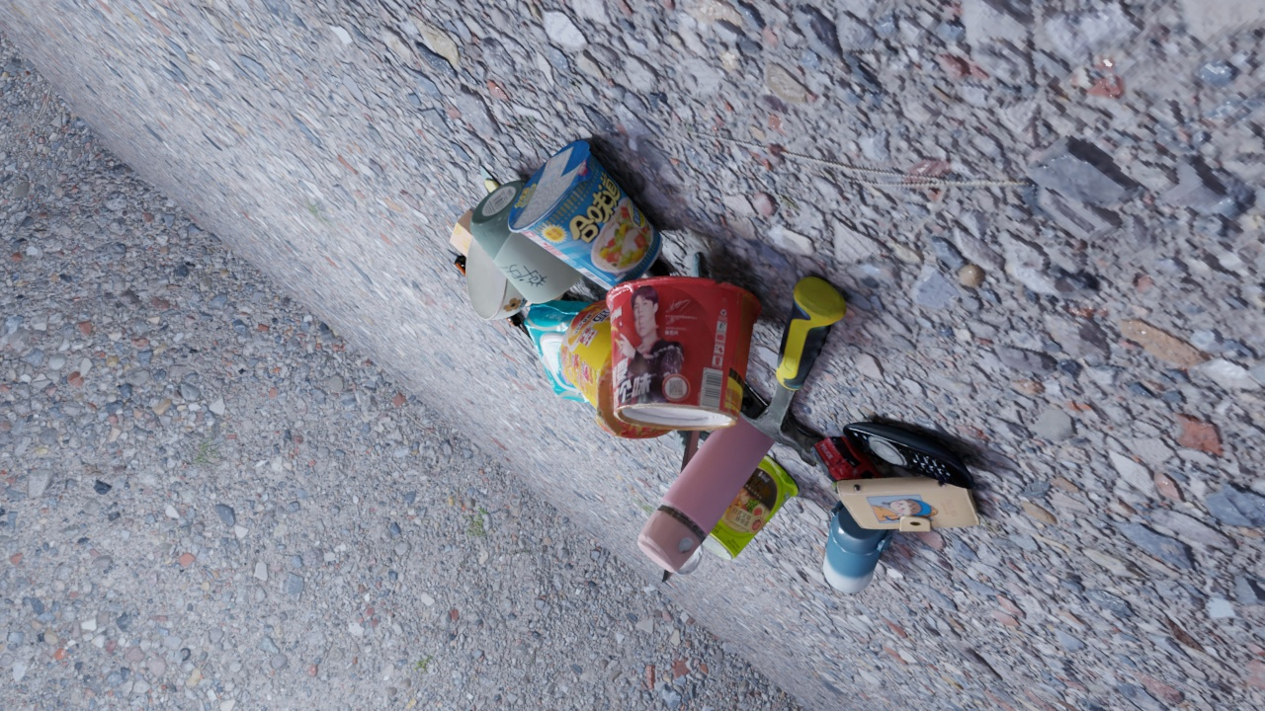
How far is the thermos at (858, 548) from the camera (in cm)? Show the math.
Edge pixels: (837, 503), (855, 593)
Actual size across the line of sight ≈ 10.8 cm
Apparent size = √((855 - 837)² + (593 - 503)²) = 92 px
Focal length ≈ 910 px
Distance = focal length · actual size / apparent size = 910 · 10.8 / 92 = 106.8 cm
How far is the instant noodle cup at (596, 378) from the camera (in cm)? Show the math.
Edge pixels: (586, 306), (653, 438)
Actual size across the line of sight ≈ 15.7 cm
Apparent size = √((653 - 586)² + (438 - 306)²) = 148 px
Distance = focal length · actual size / apparent size = 910 · 15.7 / 148 = 96.5 cm
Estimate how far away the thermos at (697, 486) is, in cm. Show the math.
Edge pixels: (748, 421), (657, 564)
Actual size across the line of sight ≈ 19.0 cm
Apparent size = √((748 - 657)² + (564 - 421)²) = 169 px
Distance = focal length · actual size / apparent size = 910 · 19.0 / 169 = 102.3 cm
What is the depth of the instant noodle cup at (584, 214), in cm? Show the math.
Edge pixels: (549, 158), (643, 276)
Actual size across the line of sight ≈ 13.1 cm
Apparent size = √((643 - 549)² + (276 - 158)²) = 151 px
Distance = focal length · actual size / apparent size = 910 · 13.1 / 151 = 78.9 cm
